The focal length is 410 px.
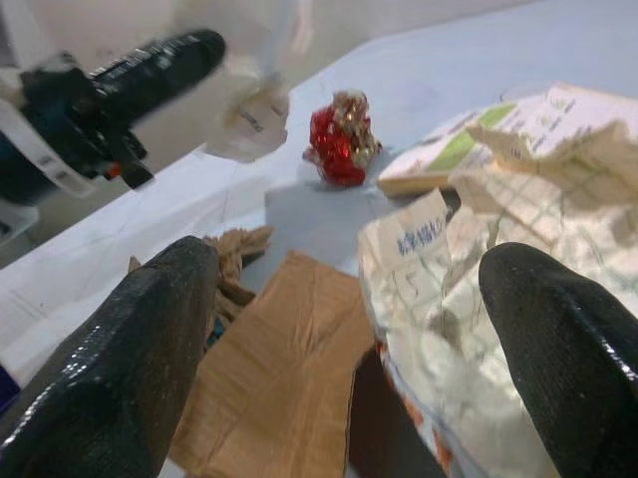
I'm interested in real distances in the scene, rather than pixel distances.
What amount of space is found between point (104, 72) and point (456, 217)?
0.185 meters

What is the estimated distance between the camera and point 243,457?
140mm

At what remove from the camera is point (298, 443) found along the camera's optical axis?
13.7 cm

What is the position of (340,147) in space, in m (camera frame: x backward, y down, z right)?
(-0.288, -0.061, 0.016)

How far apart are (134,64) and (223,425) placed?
0.176 meters

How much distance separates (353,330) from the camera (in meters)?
0.172

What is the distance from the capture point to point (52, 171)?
0.192 metres

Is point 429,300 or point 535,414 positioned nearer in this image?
point 535,414

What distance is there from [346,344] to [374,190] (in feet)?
0.457

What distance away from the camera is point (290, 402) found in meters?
0.151

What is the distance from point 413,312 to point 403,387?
0.026 m

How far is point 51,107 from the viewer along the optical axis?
0.606 ft

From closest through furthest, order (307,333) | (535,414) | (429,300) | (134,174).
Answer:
1. (535,414)
2. (429,300)
3. (307,333)
4. (134,174)

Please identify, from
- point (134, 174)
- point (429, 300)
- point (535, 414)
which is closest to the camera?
point (535, 414)

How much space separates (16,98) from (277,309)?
0.494ft

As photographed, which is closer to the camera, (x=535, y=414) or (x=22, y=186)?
(x=535, y=414)

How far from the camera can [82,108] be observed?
19.1 centimetres

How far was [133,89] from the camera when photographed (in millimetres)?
204

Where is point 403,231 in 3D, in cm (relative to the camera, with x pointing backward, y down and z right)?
(-14.1, -0.1, 3.0)

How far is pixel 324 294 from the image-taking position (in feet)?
0.637

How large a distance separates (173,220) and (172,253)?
29.6cm

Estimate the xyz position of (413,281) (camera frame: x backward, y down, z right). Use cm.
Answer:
(-13.4, 1.6, 3.1)
